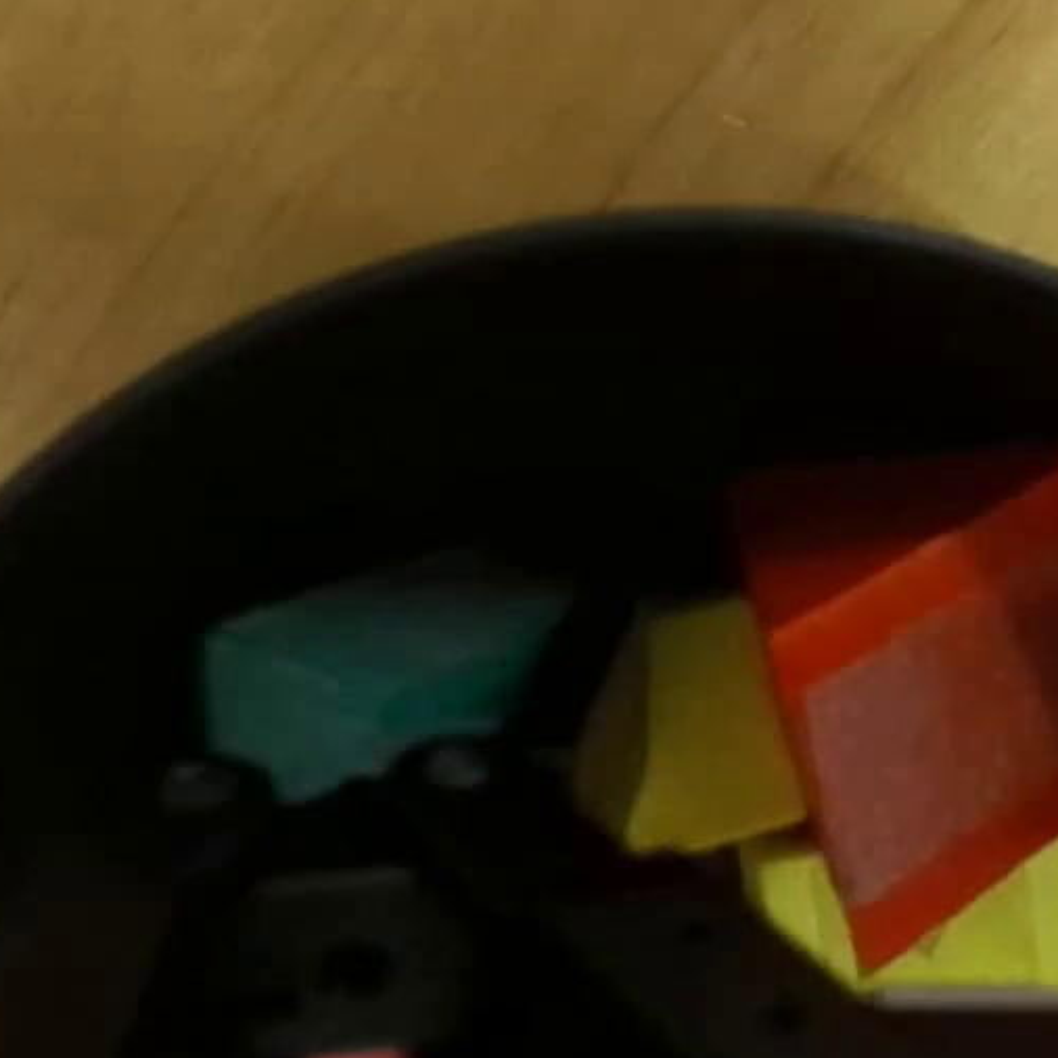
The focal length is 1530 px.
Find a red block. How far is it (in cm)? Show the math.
Location: (941, 586)
Edges: (914, 460), (1023, 859)
Size in the image = √((1023 − 914)² + (859 − 460)²) = 414 px
True size ≈ 4.2 cm
Distance = focal length × true size ÷ size in the image = 1530 × 4.2 ÷ 414 = 15.5 cm
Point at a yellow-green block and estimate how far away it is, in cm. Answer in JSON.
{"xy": [998, 948], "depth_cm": 16.7}
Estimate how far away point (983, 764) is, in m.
0.153
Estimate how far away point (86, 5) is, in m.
0.180
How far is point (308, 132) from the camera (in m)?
0.184
